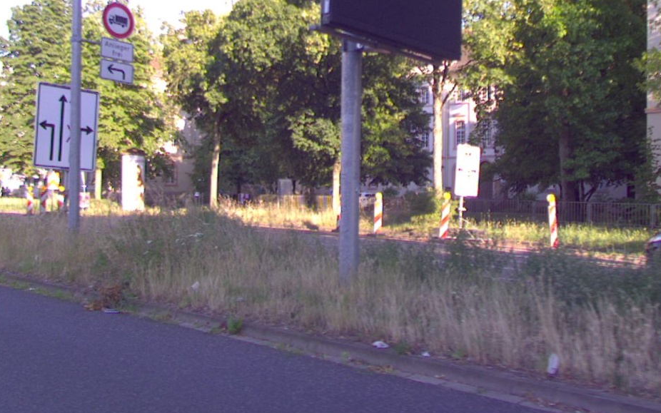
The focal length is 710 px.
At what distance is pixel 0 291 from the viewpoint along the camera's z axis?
9828 millimetres

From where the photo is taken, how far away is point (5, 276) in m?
10.6

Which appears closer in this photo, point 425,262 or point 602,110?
point 425,262

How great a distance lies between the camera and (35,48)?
54608 mm

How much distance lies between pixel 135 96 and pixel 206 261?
4123 centimetres

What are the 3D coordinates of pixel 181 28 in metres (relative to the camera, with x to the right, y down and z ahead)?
(-7.45, -8.71, 35.65)

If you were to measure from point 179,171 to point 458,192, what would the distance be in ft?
183

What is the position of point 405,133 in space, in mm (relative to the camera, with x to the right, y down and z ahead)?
(4194, -3993, 39432)

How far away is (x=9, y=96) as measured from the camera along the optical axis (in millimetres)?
57155

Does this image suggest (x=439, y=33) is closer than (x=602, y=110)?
Yes

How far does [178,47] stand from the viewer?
36.9 meters

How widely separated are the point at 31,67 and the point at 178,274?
53.9 m

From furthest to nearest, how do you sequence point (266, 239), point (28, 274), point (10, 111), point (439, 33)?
1. point (10, 111)
2. point (28, 274)
3. point (266, 239)
4. point (439, 33)

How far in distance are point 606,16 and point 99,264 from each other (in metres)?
26.1

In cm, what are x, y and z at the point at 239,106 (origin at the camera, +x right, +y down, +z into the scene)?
(-462, -495, 3626)

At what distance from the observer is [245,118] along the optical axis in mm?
37791

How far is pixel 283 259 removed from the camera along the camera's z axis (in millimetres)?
9541

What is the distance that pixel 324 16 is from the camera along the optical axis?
22.2ft

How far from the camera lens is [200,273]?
8.36 m

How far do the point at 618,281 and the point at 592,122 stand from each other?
25.3 meters

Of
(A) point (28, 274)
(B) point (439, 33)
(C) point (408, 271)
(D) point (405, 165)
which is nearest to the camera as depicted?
(B) point (439, 33)

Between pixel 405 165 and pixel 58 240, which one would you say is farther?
pixel 405 165

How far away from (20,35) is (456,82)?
44103 mm
